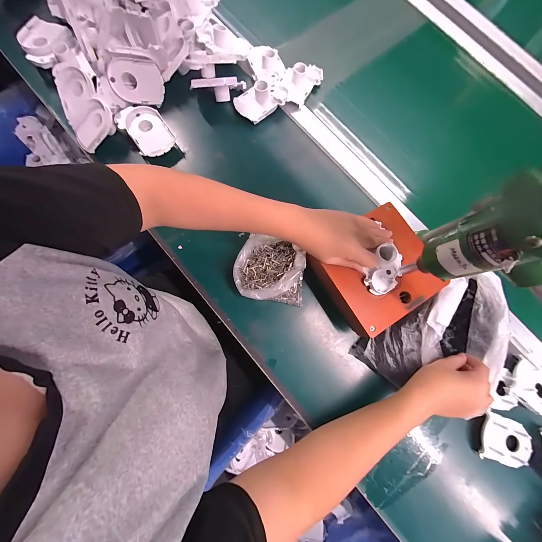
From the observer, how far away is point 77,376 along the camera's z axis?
207mm

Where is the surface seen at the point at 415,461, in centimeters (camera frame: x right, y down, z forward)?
(21.5, 28.4, 34.8)

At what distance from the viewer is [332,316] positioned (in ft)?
1.288

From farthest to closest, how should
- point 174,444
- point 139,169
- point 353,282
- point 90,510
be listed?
point 353,282
point 139,169
point 174,444
point 90,510

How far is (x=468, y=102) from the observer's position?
2.217 feet

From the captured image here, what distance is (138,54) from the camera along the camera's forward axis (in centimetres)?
39.3

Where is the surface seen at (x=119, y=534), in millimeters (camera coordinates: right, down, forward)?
(-105, 182, 162)

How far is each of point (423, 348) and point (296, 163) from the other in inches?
14.78

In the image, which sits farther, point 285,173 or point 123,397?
point 285,173

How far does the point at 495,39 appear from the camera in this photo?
0.519 meters

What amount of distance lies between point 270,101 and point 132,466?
0.560 m

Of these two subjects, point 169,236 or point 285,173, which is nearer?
point 169,236

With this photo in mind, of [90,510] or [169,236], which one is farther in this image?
[169,236]

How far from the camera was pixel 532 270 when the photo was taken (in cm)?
18.1

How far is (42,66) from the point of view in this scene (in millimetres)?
418

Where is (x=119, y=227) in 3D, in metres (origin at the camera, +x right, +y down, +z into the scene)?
(-0.166, -0.048, 0.256)

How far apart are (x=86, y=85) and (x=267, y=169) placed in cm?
34.4

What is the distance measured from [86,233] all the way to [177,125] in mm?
319

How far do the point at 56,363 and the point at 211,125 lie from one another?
17.33 inches

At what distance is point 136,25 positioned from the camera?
40.3 centimetres

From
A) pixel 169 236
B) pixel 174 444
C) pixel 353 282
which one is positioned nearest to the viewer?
pixel 174 444

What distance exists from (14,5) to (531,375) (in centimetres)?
115.0

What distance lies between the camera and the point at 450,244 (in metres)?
0.205
